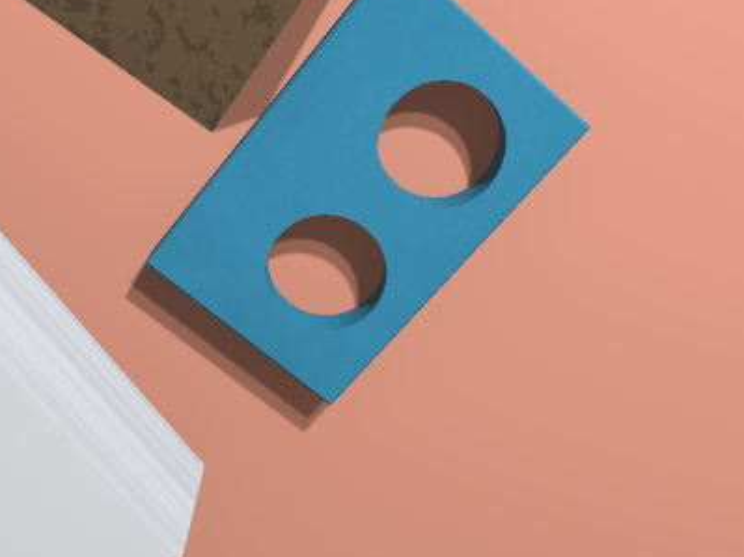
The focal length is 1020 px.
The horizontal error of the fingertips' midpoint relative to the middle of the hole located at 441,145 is 1.3 inches.
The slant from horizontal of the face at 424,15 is 0°.
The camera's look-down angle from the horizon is 72°.
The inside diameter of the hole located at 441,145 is 0.9 inches.
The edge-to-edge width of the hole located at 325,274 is 0.9 inches.
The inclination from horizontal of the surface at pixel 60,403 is 90°.
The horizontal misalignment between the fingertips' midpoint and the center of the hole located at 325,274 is 0.1 inches.
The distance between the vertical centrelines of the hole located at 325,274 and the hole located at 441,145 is 1.3 inches.
